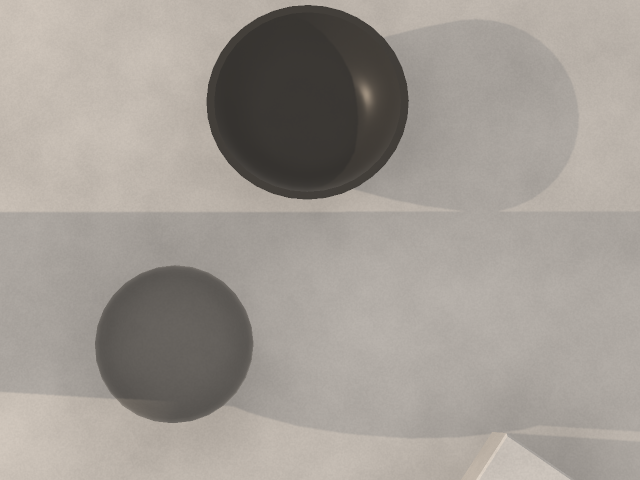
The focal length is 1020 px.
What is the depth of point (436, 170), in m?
0.410
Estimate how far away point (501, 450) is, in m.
0.359
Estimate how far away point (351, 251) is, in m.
0.405
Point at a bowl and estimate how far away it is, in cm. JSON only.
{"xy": [307, 102], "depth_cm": 41.1}
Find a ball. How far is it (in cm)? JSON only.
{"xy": [174, 344], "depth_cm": 34.2}
